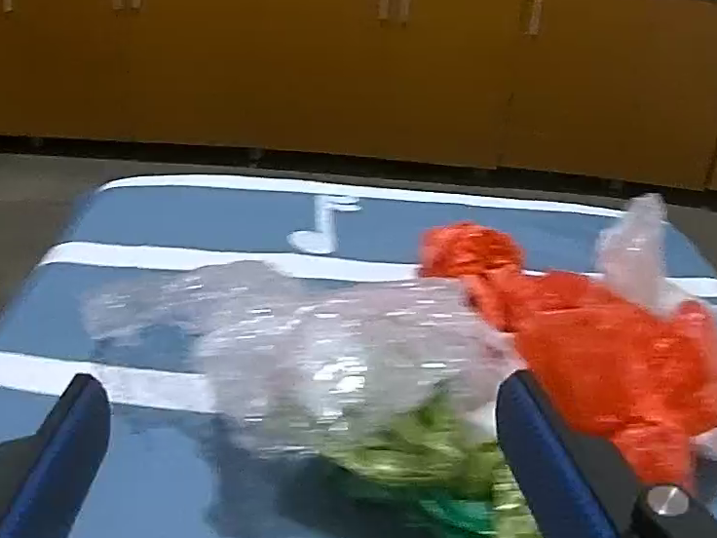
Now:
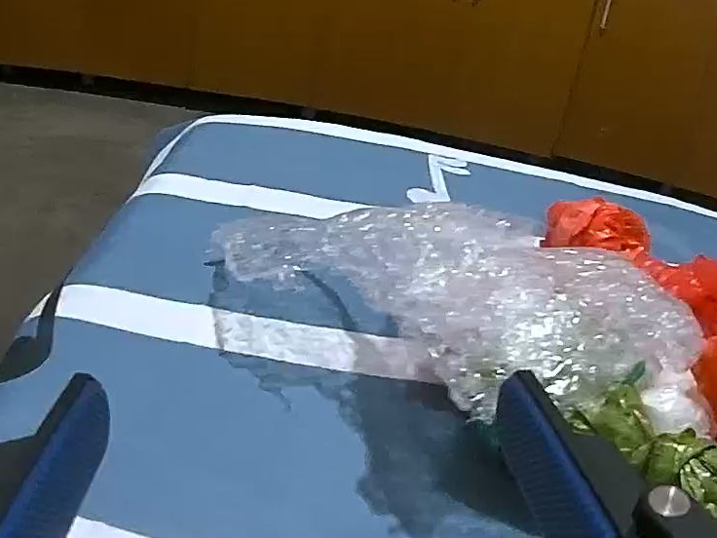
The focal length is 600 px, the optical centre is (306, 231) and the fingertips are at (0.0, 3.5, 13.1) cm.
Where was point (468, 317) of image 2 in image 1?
[286, 359]
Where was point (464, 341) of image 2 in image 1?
[281, 381]
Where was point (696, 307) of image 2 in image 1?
[543, 322]
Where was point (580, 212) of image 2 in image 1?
[438, 240]
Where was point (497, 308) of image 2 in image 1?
[310, 350]
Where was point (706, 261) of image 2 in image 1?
[560, 275]
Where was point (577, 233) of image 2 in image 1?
[437, 260]
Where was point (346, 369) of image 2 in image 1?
[207, 410]
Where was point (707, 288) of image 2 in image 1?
[565, 300]
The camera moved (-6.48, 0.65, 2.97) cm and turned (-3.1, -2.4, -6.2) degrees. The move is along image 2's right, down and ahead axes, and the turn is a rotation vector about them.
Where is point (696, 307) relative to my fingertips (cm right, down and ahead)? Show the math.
In image 1: (543, 322)
Lens distortion: too large to triangulate
Depth by eye ≈ 26.4 cm
Right of the camera ≈ 20.4 cm
Down from the camera ≈ 4.0 cm
Offset = (right, down, depth) - fingertips = (20.4, 4.0, 26.4) - (0.0, 3.5, 13.1) = (20.4, 0.5, 13.3) cm
Between the fingers? no
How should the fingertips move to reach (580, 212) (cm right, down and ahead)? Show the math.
In image 1: (438, 240)
Lens distortion: too large to triangulate
Depth by eye ≈ 33.3 cm
Right of the camera ≈ 16.4 cm
Down from the camera ≈ -1.1 cm
Offset = (right, down, depth) - fingertips = (16.4, -1.1, 33.3) - (0.0, 3.5, 13.1) = (16.4, -4.6, 20.2) cm
Between the fingers? no
